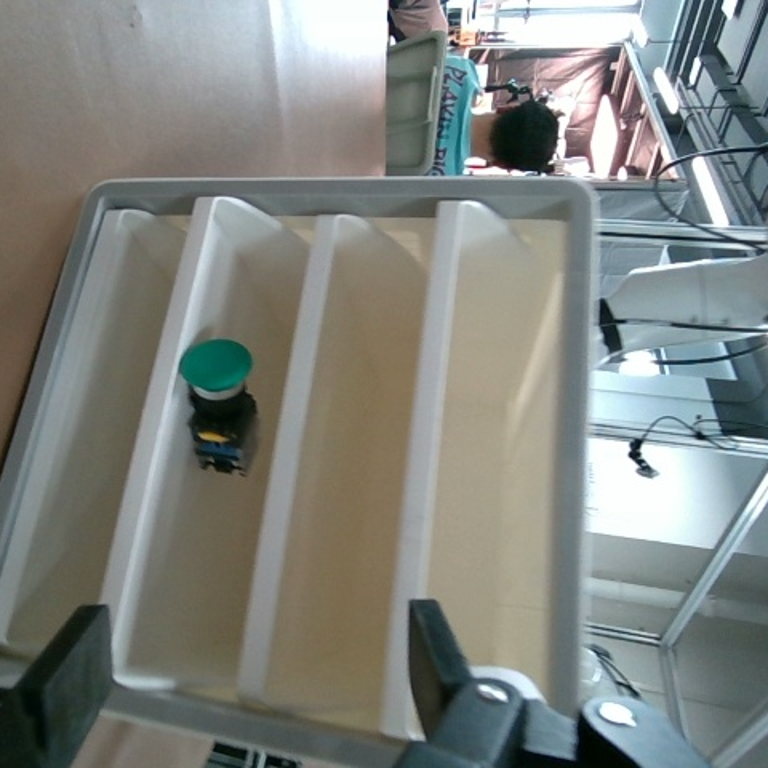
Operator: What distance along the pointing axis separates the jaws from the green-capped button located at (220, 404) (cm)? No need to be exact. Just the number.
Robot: 18
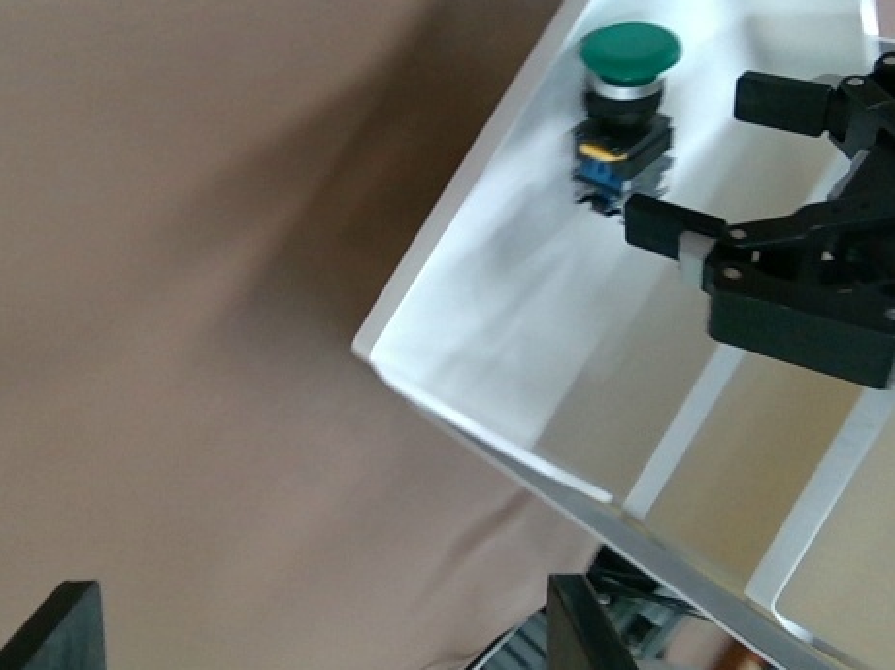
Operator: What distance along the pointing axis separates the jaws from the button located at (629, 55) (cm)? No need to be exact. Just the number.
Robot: 15
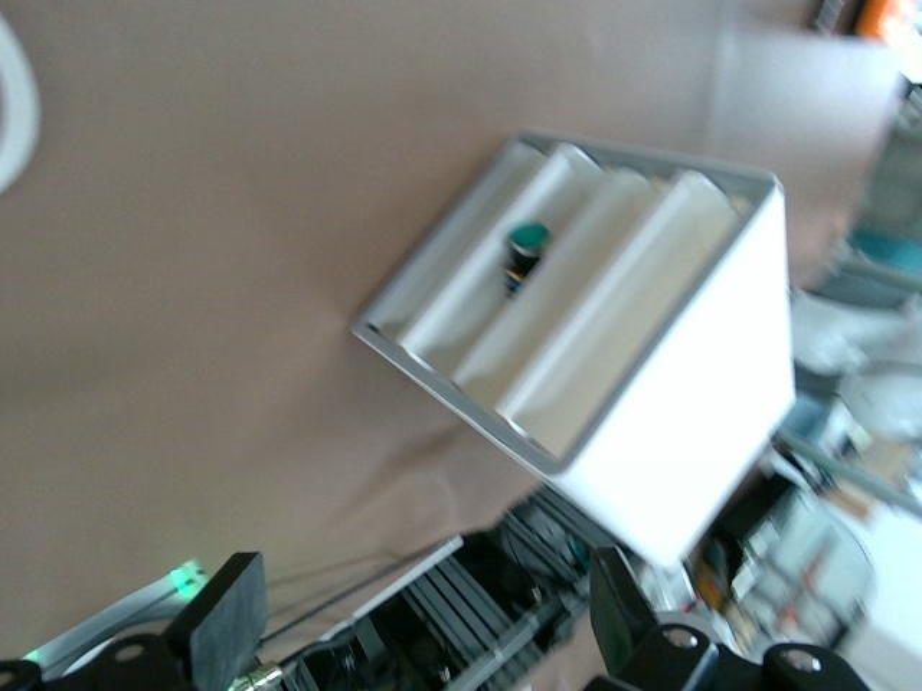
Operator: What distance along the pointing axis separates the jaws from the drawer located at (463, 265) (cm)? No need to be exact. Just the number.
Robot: 37
